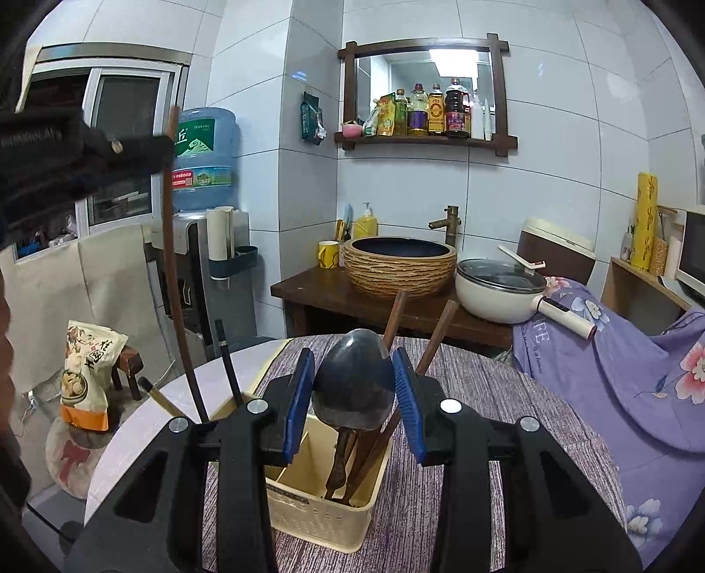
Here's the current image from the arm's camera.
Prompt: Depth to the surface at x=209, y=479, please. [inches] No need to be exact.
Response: 9 in

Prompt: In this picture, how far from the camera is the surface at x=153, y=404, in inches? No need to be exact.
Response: 13 in

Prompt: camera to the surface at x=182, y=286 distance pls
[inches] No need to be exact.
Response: 34 in

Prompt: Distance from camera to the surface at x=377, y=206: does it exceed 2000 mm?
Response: no

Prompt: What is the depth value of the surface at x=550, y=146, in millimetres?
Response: 741 mm

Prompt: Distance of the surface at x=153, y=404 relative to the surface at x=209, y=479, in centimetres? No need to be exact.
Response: 20 cm

